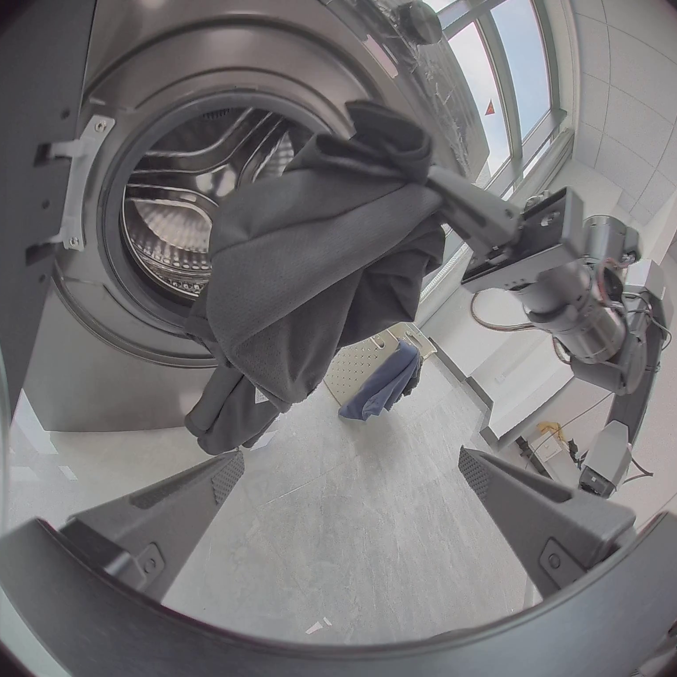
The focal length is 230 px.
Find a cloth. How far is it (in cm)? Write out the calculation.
Location: (386, 384)
Opposite edges: (356, 419), (417, 349)
Apparent size = √((417 - 356)² + (419 - 349)²) = 93 px
Actual size ≈ 31.7 cm
Depth = focal length · actual size / apparent size = 230 · 31.7 / 93 = 78.4 cm
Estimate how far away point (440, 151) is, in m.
0.28
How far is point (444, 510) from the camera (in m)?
0.74
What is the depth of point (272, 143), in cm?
38.9
